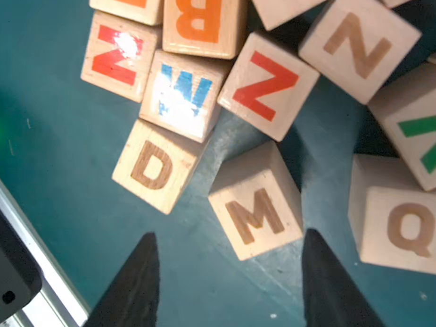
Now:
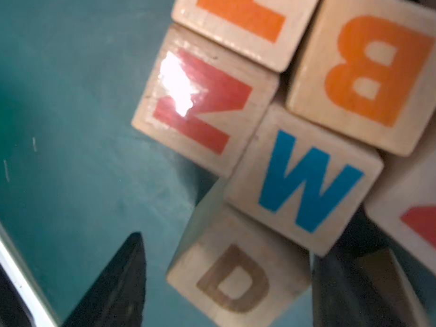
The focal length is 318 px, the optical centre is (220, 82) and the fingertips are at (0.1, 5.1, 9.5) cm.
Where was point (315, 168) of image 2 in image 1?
[186, 83]
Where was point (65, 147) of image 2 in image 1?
[50, 122]
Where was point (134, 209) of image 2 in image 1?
[101, 158]
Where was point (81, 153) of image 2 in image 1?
[61, 123]
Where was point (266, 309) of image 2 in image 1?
[173, 180]
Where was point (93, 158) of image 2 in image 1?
[68, 125]
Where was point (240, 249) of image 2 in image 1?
[150, 142]
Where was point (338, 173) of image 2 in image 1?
[198, 84]
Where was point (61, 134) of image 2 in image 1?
[46, 112]
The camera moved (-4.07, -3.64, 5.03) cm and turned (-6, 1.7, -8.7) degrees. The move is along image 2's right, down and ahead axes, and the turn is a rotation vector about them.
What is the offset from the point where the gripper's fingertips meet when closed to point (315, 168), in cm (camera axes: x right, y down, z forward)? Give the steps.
In image 1: (186, 83)
Lens distortion: small
Corrected for the turn = (186, 83) rotated by (6, -1.7, 8.7) degrees = (179, 44)
Shift in x = 179 - 315 = -136 px
Pixels from centre = 179 - 220 = -41 px
Depth = (focal length * move right - pixels from centre * move ahead) / shift = (318 * (-4.07) - (-41) * 5.03) / (-136) = (-1294.26 - (-206.23)) / (-136) = -1088.03 / (-136) = 8.0 cm
Right of the camera ~ 2.4 cm
Down from the camera ~ 2.0 cm
From the fingertips = (right, down, depth) - fingertips = (2.4, 2.0, 8.0) - (0.1, 5.1, 9.5) = (2.3, -3.1, -1.5) cm
Would closing now pinch that exact spot? no
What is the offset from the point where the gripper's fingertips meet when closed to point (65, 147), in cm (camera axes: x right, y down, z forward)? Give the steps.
In image 1: (50, 122)
Lens distortion: small
Corrected for the turn = (50, 122) rotated by (6, -1.7, 8.7) degrees = (37, 62)
Shift in y = 62 - 147 = -85 px
Pixels from centre = 62 - 82 = -20 px
Depth = (focal length * move down - pixels from centre * move ahead) / shift = (318 * (-3.64) - (-20) * 5.03) / (-85) = (-1157.52 - (-100.6)) / (-85) = -1056.92 / (-85) = 12.4 cm
Right of the camera ~ -6.1 cm
Down from the camera ~ 2.4 cm
From the fingertips = (right, down, depth) - fingertips = (-6.1, 2.4, 12.4) - (0.1, 5.1, 9.5) = (-6.2, -2.7, 2.9) cm
Would closing now pinch that exact spot? no
